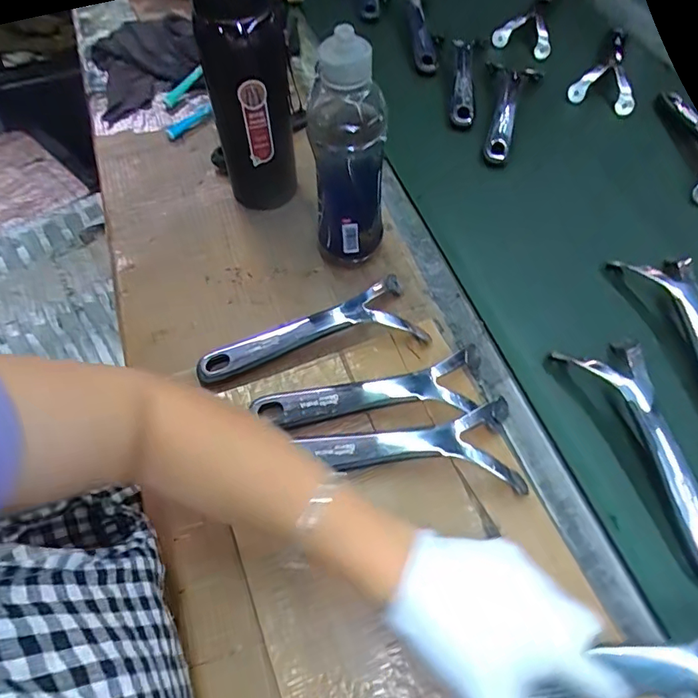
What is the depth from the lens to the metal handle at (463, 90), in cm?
72.4
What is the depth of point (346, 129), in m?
0.44
